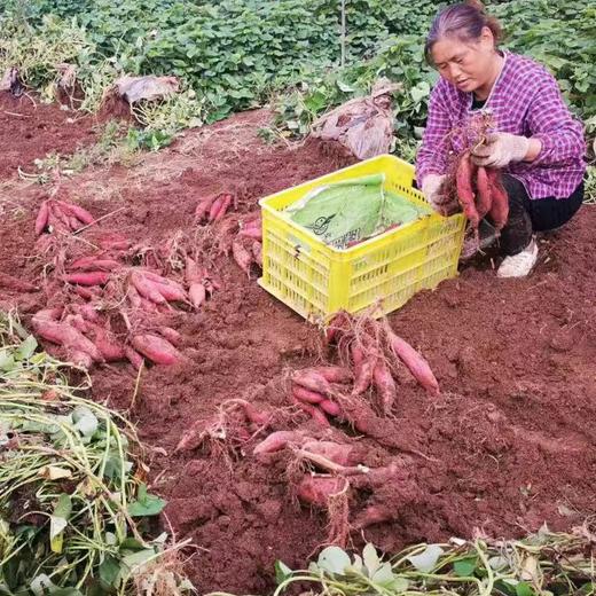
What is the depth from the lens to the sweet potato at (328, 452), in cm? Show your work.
Opposite edges: (304, 443), (352, 459)
Actual size parallel to the image plane: about 16.9 cm
Size in pixels = sqrt((352 - 304)^2 + (459 - 443)^2) = 51 px
Focal length: about 790 px
Distance from the camera = focal length * actual size / size in pixels = 790 * 16.9 / 51 = 261.8 cm
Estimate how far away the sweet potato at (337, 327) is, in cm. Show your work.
Opposite edges: (347, 313), (326, 339)
Actual size parallel to the image plane: about 13.8 cm
Size in pixels = sqrt((347 - 326)^2 + (339 - 313)^2) = 33 px
Distance from the camera = focal length * actual size / size in pixels = 790 * 13.8 / 33 = 330.4 cm
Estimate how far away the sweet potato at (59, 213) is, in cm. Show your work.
Opposite edges: (49, 200), (69, 230)
Actual size parallel to the image plane: about 20.5 cm
Size in pixels = sqrt((69 - 49)^2 + (230 - 200)^2) = 36 px
Distance from the camera = focal length * actual size / size in pixels = 790 * 20.5 / 36 = 449.9 cm
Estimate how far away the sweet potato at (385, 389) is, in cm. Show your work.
Opposite edges: (376, 360), (392, 408)
Actual size parallel to the image plane: about 19.7 cm
Size in pixels = sqrt((392 - 376)^2 + (408 - 360)^2) = 51 px
Distance from the camera = focal length * actual size / size in pixels = 790 * 19.7 / 51 = 305.2 cm
